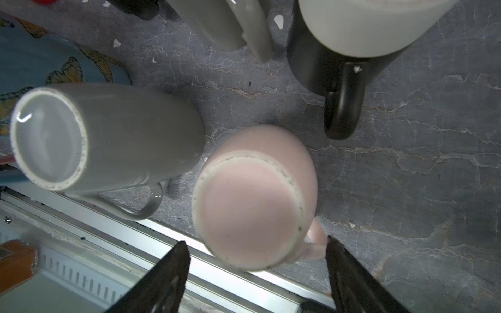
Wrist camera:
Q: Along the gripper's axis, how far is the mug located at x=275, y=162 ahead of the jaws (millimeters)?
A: 8
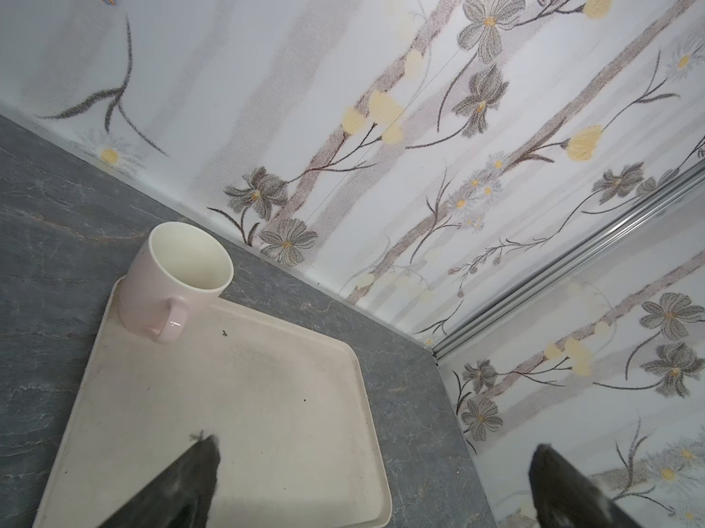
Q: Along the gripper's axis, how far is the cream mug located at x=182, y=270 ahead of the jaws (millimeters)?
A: 244
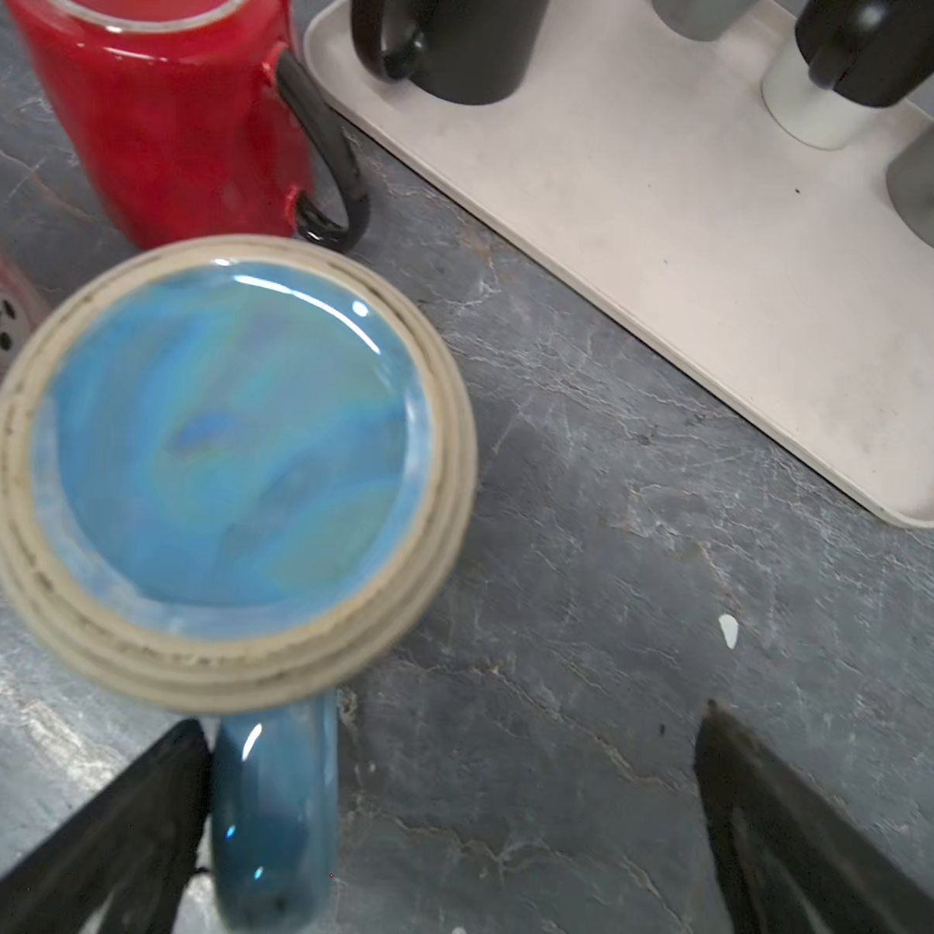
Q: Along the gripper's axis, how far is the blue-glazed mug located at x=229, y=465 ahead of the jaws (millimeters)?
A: 16
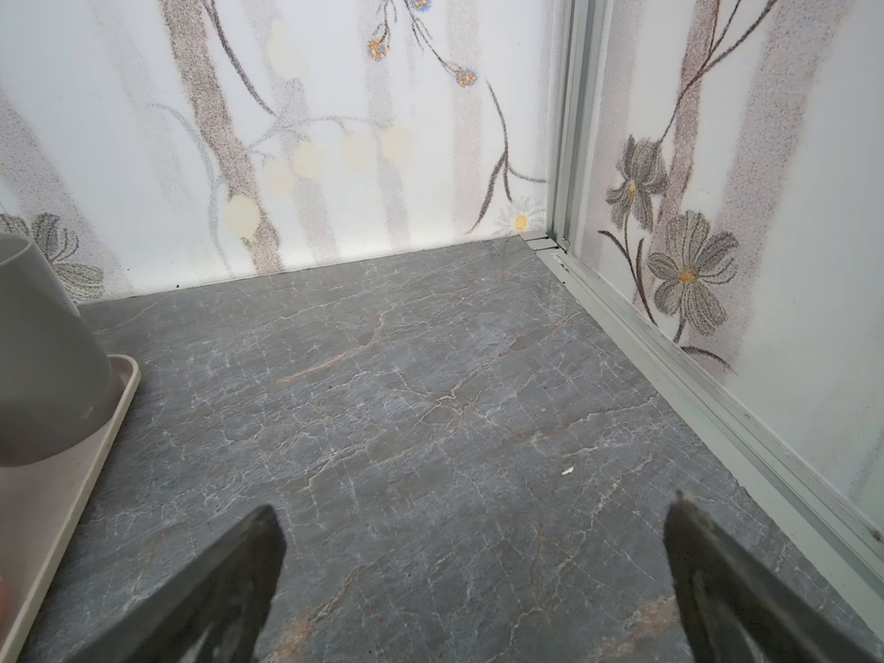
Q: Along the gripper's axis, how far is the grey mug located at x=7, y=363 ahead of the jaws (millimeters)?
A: 119
